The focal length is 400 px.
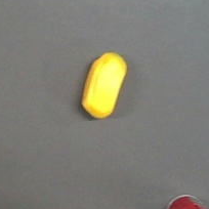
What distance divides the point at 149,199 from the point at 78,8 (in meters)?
0.282

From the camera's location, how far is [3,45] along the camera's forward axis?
0.510 meters

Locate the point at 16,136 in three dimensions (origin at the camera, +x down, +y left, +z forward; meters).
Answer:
(0.044, 0.120, 0.531)

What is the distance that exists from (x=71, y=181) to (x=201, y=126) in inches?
7.62

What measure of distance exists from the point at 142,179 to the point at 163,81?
0.458 ft

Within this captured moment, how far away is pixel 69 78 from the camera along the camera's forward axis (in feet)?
1.745

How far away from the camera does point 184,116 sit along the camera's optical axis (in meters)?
0.569

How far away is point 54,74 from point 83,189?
0.549 feet

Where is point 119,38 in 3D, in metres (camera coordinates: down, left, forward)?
(-0.084, -0.017, 0.536)

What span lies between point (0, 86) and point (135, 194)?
245mm

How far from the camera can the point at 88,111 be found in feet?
1.678

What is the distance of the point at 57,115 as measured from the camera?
0.537 m

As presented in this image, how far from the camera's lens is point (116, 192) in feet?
1.868

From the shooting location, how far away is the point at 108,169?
56.2 centimetres

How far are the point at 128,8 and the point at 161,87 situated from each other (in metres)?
0.112

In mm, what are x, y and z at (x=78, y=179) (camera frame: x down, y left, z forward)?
(107, 37, 557)

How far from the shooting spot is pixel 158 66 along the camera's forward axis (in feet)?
1.808

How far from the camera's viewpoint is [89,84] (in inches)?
19.97
